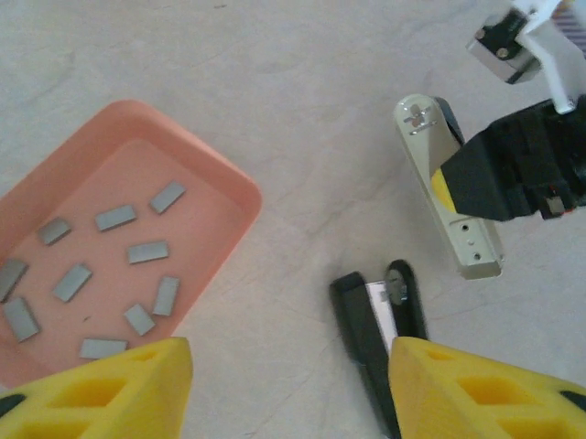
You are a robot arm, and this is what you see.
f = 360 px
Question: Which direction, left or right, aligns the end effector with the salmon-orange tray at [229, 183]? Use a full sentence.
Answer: Measured against the claw, the salmon-orange tray at [229, 183] lies left.

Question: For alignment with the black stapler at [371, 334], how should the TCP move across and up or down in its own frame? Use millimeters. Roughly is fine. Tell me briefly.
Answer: Move 61 mm right and 118 mm down.

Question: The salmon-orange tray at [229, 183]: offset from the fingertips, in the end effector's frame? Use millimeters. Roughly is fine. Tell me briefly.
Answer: You'd move 45 mm left, 23 mm down and 192 mm forward.

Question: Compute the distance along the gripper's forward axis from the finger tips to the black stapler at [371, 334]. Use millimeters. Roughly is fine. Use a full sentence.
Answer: In the gripper's forward direction, the gap from the tips to the black stapler at [371, 334] measures 132 mm.

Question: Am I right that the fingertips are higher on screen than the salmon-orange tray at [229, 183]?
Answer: No.

